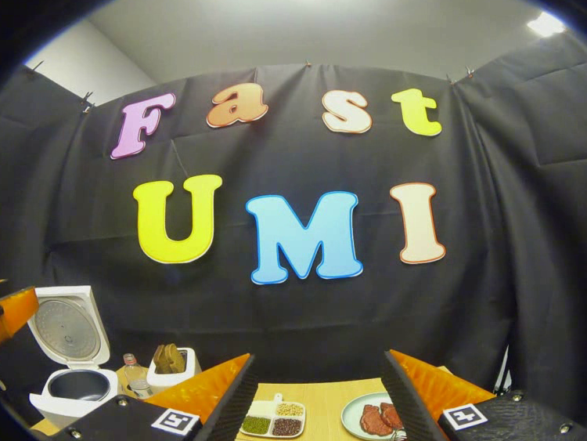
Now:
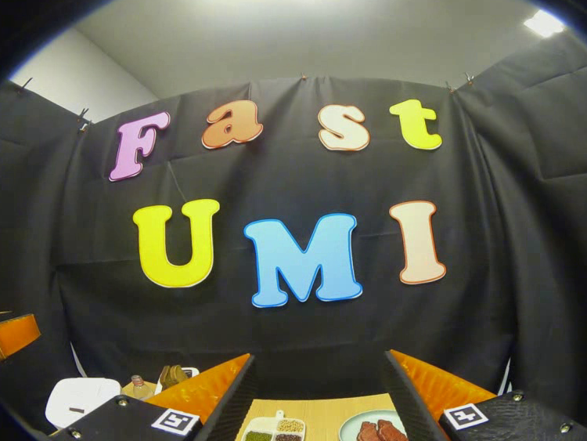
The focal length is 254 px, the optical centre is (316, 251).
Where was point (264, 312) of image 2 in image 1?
[263, 289]
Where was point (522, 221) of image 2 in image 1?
[520, 206]
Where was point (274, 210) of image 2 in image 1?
[276, 186]
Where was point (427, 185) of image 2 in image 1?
[427, 168]
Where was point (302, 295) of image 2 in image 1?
[302, 272]
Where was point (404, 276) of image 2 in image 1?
[404, 256]
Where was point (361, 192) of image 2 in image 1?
[363, 172]
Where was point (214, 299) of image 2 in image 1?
[213, 275]
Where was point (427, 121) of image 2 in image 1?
[428, 109]
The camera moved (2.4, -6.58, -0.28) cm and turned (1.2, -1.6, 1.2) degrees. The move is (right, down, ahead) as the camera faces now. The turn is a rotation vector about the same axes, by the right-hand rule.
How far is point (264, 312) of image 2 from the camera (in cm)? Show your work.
Same point in image 1: (263, 289)
Lens distortion: too large to triangulate
Depth: about 76.4 cm
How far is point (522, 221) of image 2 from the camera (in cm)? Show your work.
Same point in image 1: (520, 206)
Lens distortion: too large to triangulate
Depth: about 67.1 cm
